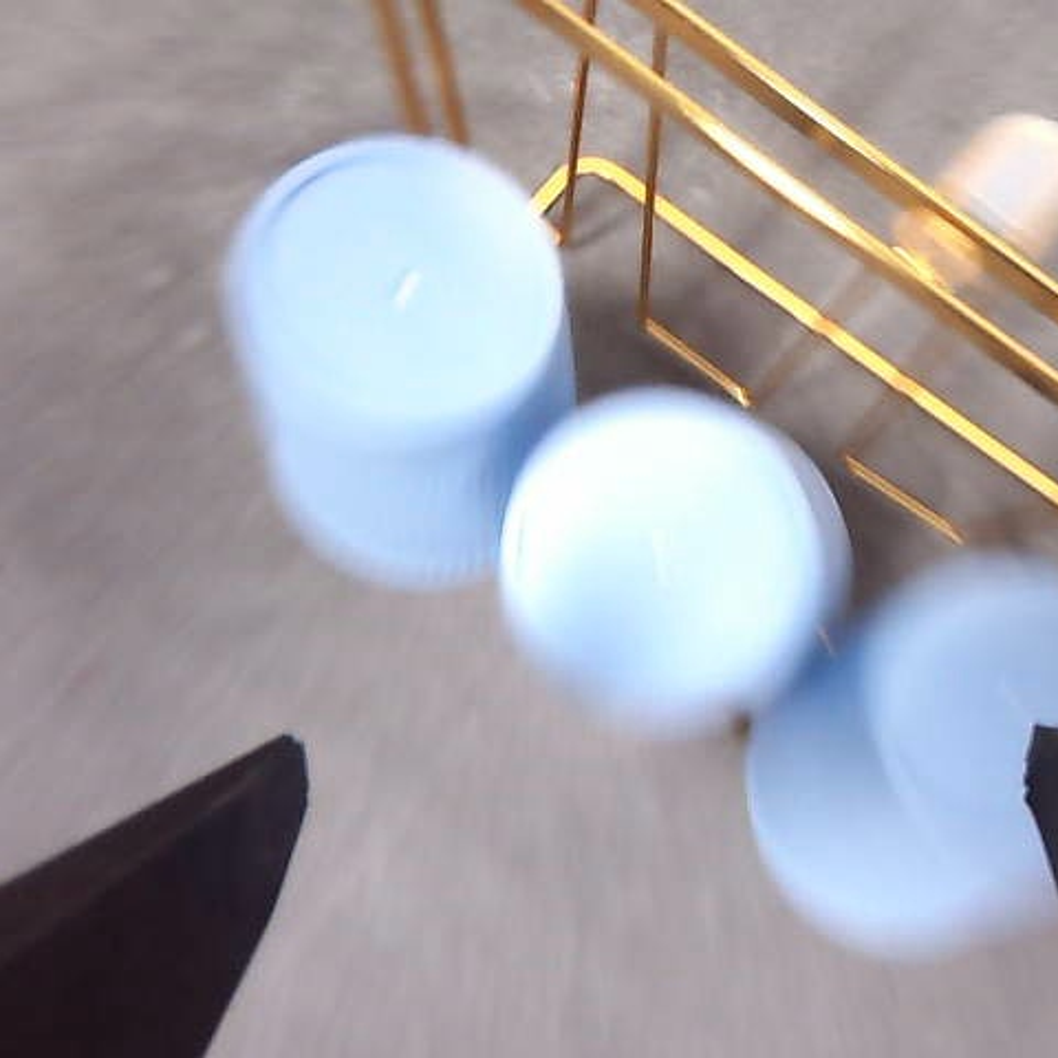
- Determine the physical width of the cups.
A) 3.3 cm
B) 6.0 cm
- B) 6.0 cm
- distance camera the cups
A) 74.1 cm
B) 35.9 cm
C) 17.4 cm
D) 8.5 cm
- C) 17.4 cm
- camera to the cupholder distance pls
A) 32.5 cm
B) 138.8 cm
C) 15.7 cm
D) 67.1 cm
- C) 15.7 cm
